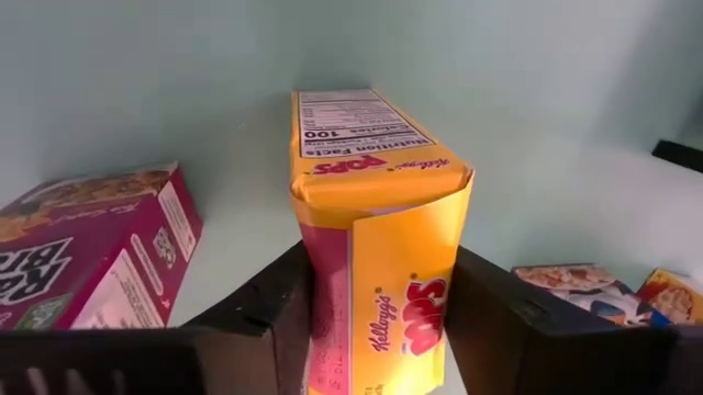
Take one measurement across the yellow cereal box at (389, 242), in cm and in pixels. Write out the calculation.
Actual size: about 3.6 cm
Opposite edges: (304, 242), (458, 242)
Apparent size = 458 - 304 = 154 px
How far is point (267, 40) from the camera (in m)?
0.17
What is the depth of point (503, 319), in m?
0.07
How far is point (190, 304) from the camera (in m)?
0.22
